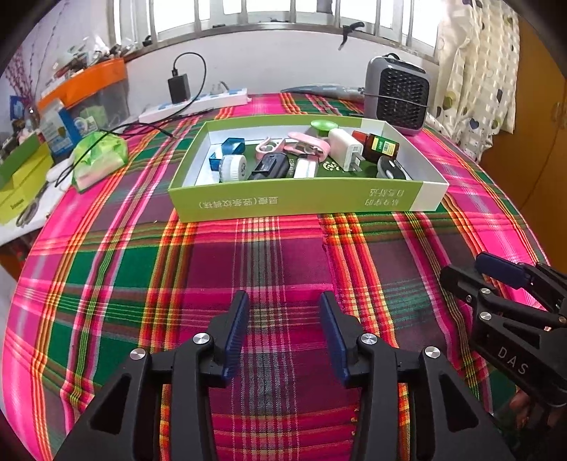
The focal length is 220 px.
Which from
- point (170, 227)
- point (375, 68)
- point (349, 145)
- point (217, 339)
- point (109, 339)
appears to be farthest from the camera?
point (375, 68)

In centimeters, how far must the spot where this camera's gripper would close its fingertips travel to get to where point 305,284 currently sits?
1.7

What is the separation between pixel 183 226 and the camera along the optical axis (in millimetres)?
166

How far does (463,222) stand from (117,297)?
1.057 ft

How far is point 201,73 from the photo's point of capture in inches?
18.68

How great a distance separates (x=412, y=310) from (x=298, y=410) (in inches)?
3.67

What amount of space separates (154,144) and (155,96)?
0.418m

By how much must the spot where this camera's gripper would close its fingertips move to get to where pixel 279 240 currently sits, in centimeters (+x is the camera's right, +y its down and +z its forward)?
(-0.2, -3.5, 2.6)

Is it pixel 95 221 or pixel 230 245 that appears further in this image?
pixel 95 221

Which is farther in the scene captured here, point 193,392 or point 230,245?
point 230,245

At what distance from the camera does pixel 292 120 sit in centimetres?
24.0

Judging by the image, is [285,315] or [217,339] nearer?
[217,339]

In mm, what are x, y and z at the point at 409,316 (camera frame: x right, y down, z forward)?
(81, 48, 117)

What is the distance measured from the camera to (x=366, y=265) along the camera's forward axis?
5.63 inches

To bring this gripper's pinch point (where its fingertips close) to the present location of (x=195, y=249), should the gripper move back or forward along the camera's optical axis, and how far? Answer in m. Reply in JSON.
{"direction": "forward", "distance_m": 0.021}

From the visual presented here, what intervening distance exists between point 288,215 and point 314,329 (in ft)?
0.299

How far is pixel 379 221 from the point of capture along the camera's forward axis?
6.67 inches

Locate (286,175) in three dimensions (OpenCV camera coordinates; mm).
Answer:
(4, -64, 206)

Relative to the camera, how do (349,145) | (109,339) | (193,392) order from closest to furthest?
(193,392) < (109,339) < (349,145)

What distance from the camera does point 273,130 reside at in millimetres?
249

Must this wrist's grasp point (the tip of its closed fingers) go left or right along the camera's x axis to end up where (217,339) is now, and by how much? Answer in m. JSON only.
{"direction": "left", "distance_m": 0.026}

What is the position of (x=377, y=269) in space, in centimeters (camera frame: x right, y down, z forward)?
(6.6, 2.0, 14.1)

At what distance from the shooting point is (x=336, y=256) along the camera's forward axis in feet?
0.486

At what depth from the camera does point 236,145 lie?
21.9 cm

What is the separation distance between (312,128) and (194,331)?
0.233 metres

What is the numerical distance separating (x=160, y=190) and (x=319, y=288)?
0.186 metres

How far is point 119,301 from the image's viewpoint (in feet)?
0.399
